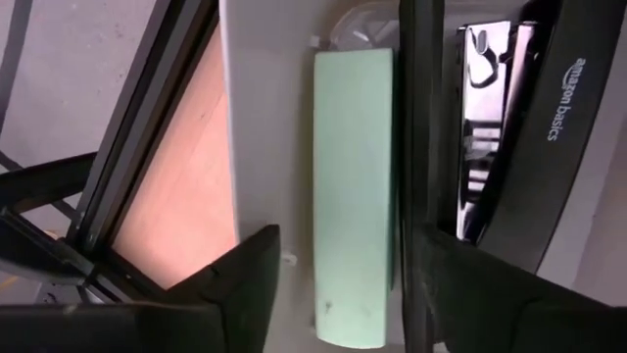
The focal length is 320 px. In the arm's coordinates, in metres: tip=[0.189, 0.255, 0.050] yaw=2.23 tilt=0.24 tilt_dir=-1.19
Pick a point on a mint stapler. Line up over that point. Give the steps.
Mint stapler: at (353, 186)
Spot straight below the gripper: (346, 231)
Error right in the image ≈ 0.001 m
Error up in the image ≈ 0.017 m
Image right, in the arm's axes = (cos(yaw), sin(yaw)) = (cos(2.23), sin(2.23)) = (-0.612, 0.790)
Image up, in the arm's axes = (-sin(yaw), cos(yaw)) = (-0.790, -0.612)
Move = error right × image right + error up × image up = 0.001 × (-0.612, 0.790) + 0.017 × (-0.790, -0.612) = (-0.014, -0.010) m
Goal = tip + move = (0.189, 0.255) + (-0.014, -0.010) = (0.175, 0.245) m
Length of the move = √((-0.014)² + (-0.010)²) = 0.017 m
Lined up before moving (within 0.02 m)? 0.017 < 0.02, so yes
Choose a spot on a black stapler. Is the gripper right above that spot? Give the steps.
Black stapler: at (509, 147)
Spot straight below the gripper: (346, 231)
Error right in the image ≈ 0.053 m
Error up in the image ≈ 0.030 m
Image right, in the arm's axes = (cos(yaw), sin(yaw)) = (cos(2.23), sin(2.23)) = (-0.612, 0.790)
Image up, in the arm's axes = (-sin(yaw), cos(yaw)) = (-0.790, -0.612)
Move = error right × image right + error up × image up = 0.053 × (-0.612, 0.790) + 0.030 × (-0.790, -0.612) = (-0.056, 0.024) m
Goal = tip + move = (0.189, 0.255) + (-0.056, 0.024) = (0.133, 0.279) m
Length of the move = √((-0.056)² + 0.024²) = 0.061 m
Lined up (within 0.02 m)? 0.061 ≥ 0.02, so no
